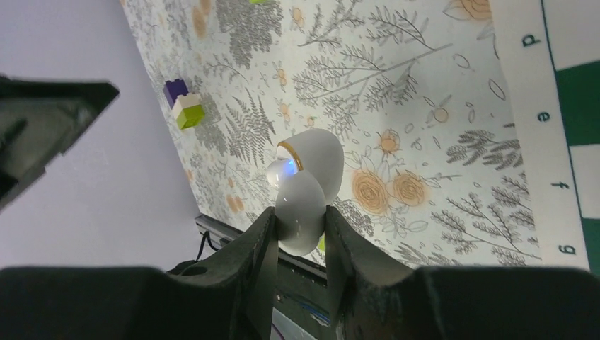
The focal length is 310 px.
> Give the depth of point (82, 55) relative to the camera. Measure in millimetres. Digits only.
712
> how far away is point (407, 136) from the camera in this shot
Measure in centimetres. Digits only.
21.6
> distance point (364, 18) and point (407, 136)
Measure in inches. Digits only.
3.4
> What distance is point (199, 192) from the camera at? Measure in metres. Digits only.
0.727
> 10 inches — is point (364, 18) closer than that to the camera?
yep
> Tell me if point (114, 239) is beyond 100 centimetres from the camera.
nope
